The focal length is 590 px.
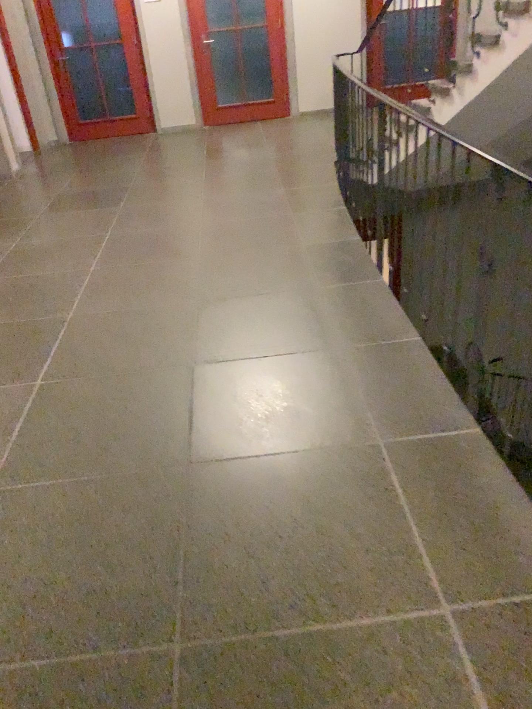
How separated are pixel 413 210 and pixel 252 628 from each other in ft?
6.35

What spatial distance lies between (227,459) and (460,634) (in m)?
0.93

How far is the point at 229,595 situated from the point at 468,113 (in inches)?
128

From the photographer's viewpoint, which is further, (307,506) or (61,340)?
(61,340)

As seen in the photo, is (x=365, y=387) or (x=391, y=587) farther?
(x=365, y=387)

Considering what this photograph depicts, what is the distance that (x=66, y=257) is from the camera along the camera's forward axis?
4.06m

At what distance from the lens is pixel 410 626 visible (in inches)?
57.6

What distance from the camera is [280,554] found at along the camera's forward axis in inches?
67.0

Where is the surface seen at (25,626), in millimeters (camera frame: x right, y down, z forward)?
(-640, 745, 1572)

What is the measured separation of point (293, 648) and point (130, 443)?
1029 mm

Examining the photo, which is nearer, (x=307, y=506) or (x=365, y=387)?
(x=307, y=506)

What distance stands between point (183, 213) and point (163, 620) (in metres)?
3.62

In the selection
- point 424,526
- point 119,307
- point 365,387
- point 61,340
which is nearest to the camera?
point 424,526

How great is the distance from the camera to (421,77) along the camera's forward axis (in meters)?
4.10

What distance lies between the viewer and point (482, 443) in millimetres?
2021

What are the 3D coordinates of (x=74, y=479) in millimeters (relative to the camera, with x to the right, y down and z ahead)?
(-664, 463, 2059)

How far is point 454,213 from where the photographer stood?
219 centimetres

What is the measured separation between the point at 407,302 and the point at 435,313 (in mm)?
397

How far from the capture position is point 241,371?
8.42 feet

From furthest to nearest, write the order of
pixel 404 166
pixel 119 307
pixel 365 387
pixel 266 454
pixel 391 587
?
pixel 119 307, pixel 404 166, pixel 365 387, pixel 266 454, pixel 391 587

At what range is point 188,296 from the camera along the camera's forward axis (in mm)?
3297

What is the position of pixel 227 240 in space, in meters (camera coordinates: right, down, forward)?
(-0.26, -0.73, 4.03)

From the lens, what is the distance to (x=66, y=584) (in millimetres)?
1678
